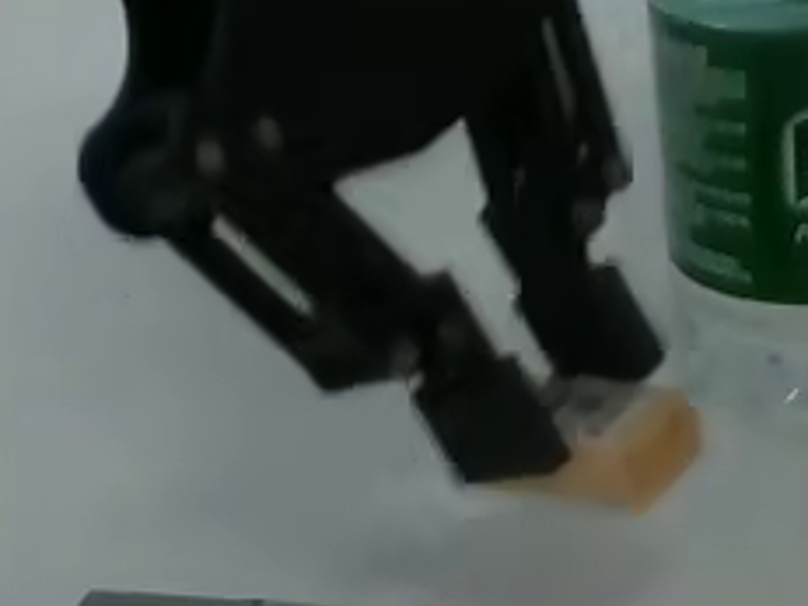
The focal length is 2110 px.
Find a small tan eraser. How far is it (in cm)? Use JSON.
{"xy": [638, 436], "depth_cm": 33.2}
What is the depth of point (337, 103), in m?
0.29
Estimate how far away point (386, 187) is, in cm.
54.3
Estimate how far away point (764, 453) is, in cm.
40.8
